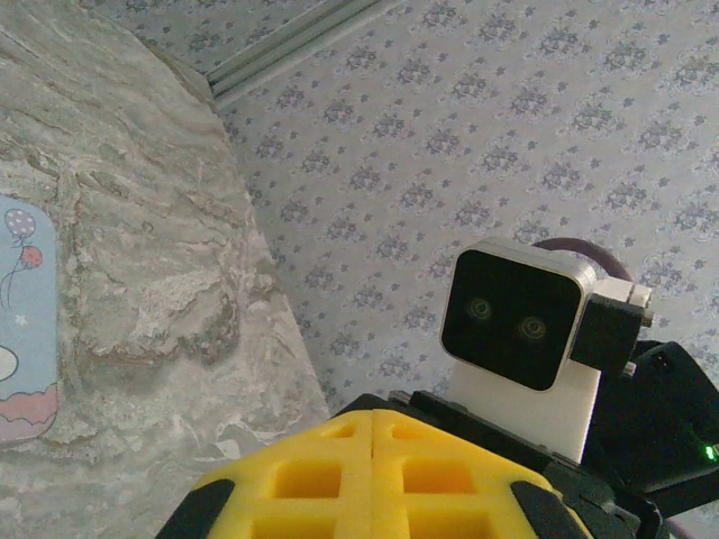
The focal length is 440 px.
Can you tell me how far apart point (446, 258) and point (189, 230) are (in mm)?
360

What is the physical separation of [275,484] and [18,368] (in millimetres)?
212

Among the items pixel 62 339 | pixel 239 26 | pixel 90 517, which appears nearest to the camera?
pixel 90 517

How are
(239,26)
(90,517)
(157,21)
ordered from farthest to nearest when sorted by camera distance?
(239,26), (157,21), (90,517)

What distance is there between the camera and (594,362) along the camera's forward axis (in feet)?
0.441

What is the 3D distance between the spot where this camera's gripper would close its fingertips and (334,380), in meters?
0.638

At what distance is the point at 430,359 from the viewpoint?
0.671m

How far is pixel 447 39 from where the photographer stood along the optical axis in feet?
2.105

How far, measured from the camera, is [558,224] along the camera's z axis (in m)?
0.615

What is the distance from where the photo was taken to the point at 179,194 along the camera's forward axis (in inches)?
19.97

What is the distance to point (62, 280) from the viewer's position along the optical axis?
332mm

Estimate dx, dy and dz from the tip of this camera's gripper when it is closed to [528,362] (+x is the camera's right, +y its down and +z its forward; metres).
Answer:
(0.052, -0.005, 0.051)

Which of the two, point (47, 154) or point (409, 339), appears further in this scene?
point (409, 339)

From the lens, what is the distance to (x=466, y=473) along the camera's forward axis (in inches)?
2.65

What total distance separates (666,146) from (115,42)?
0.696 meters

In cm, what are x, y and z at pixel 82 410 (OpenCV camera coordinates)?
(-20.1, 10.0, 31.0)

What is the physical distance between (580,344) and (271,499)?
110 millimetres

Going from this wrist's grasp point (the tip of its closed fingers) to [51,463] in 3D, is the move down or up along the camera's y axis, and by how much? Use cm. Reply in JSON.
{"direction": "down", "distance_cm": 8.8}

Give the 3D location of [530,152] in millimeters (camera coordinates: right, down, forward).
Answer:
(234, -167, 619)

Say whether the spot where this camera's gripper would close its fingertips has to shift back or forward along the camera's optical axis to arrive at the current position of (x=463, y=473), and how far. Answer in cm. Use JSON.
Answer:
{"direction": "back", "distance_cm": 2.5}

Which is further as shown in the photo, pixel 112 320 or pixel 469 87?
pixel 469 87

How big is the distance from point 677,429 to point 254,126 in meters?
0.705

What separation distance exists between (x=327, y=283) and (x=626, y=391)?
546 millimetres

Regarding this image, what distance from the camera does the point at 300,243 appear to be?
72.0cm

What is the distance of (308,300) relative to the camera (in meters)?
0.720

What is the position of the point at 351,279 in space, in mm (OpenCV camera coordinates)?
(-22, 14, 700)

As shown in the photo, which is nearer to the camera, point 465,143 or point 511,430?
point 511,430
